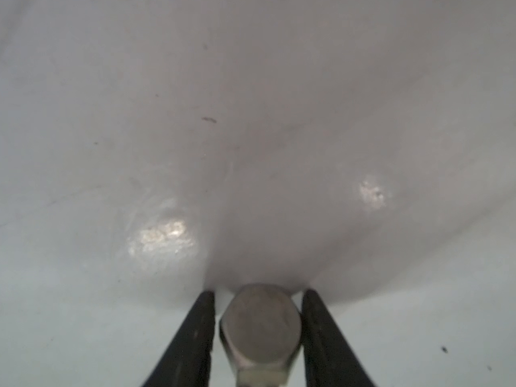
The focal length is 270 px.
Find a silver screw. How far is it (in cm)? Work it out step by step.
Pixel: (261, 324)
Opposite edges: (223, 345), (299, 345)
Span in pixels = 299 - 223 = 76 px
Actual span ≈ 2.1 cm
Distance from the camera = focal length × actual span / span in pixels = 270 × 2.1 / 76 = 7.5 cm
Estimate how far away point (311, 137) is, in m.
0.076
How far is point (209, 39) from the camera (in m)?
0.067
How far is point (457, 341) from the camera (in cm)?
10.2
